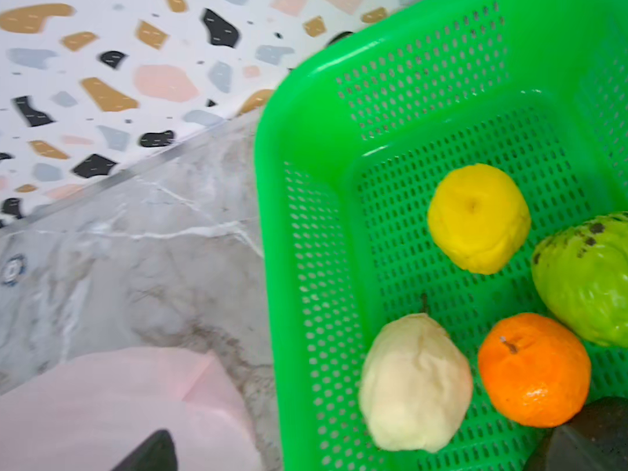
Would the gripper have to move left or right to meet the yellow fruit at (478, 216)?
right
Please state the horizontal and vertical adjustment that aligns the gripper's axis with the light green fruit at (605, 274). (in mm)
right: 132, down: 28
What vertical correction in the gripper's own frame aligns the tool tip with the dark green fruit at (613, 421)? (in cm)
down: 9.2
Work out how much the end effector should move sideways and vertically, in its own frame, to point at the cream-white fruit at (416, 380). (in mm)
right: 32, down: 87
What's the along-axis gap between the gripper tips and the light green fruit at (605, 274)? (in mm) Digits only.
113
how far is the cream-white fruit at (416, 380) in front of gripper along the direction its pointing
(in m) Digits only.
0.100
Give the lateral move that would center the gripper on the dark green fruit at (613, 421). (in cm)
right: 13.4
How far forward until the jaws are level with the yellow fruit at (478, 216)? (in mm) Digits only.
161
